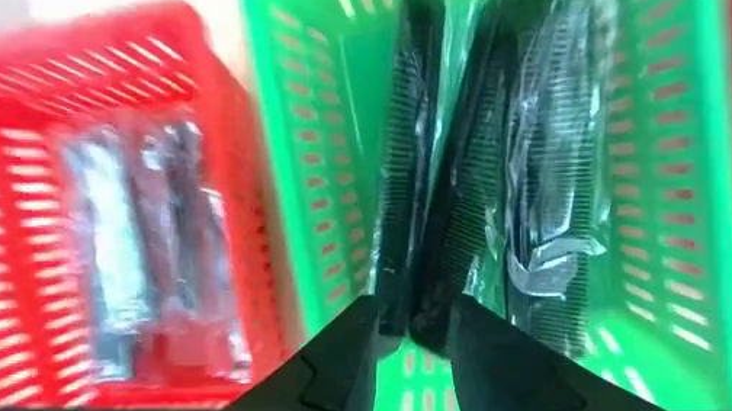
> Sweeping your eyes across from the left edge, would the green basket located at (x=667, y=327) be seen after or before the midpoint?
after
> After mirroring the image top-to-bottom, is the green basket located at (x=667, y=327) on the right or left side?
right
> To tow the red basket located at (x=2, y=87) further from the centre of the photo, which side of it should the rope be tied to, left or right?
left
